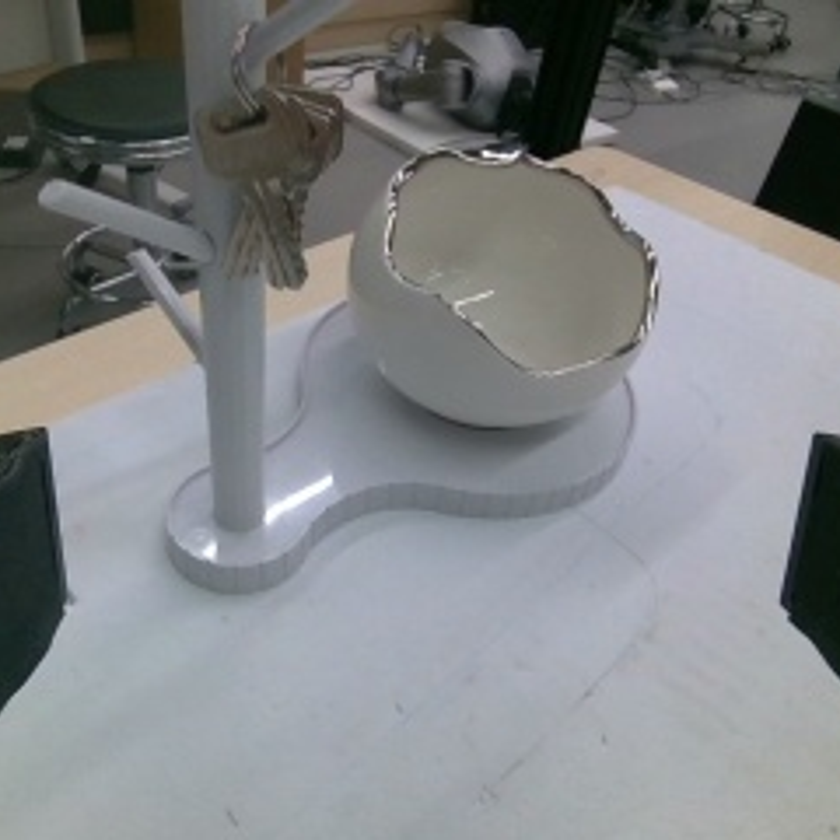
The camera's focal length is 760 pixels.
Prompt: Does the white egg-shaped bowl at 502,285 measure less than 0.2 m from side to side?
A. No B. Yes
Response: B

